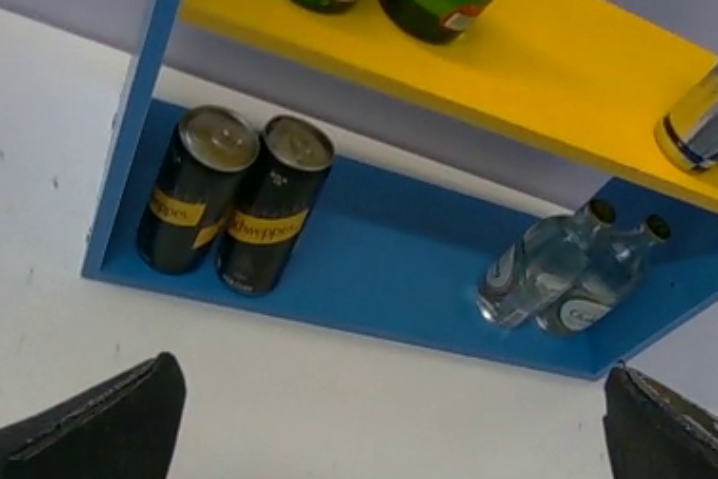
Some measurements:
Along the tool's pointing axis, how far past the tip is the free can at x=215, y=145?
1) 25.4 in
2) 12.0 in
2
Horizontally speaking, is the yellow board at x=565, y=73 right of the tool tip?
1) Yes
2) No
1
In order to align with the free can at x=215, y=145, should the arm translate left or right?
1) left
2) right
1
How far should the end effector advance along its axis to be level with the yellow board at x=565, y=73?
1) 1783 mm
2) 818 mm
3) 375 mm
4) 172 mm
3
